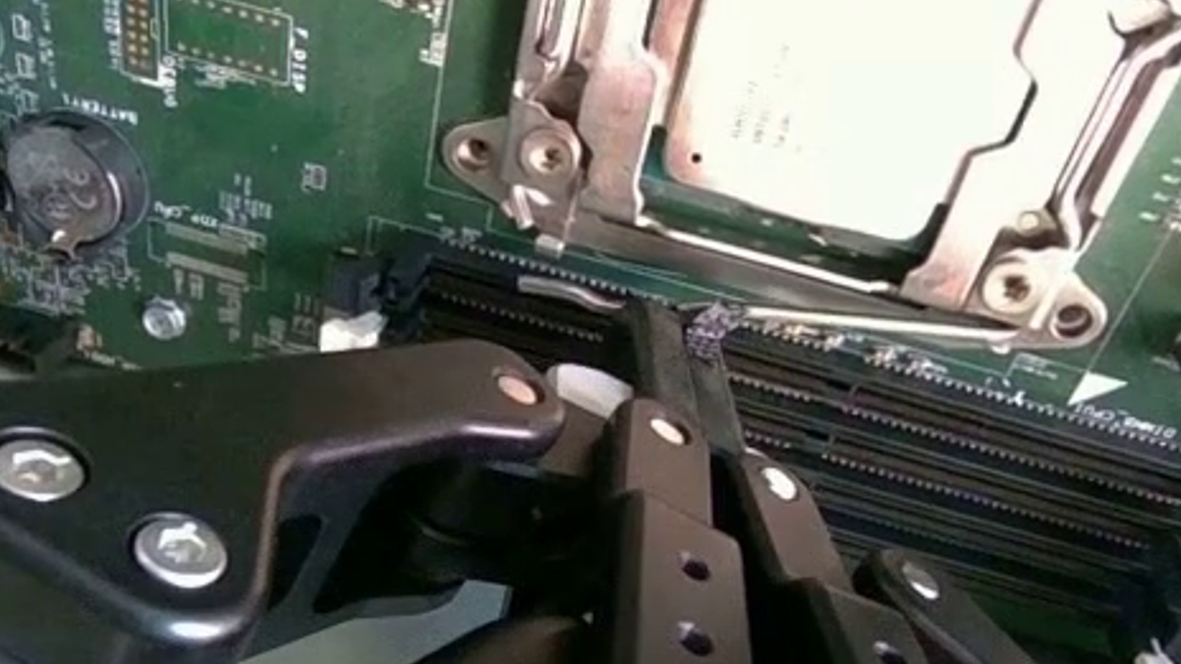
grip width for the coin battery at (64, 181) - 0.023 m
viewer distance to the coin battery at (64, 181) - 0.164 m
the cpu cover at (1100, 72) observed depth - 0.126 m
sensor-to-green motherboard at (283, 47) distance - 0.151 m
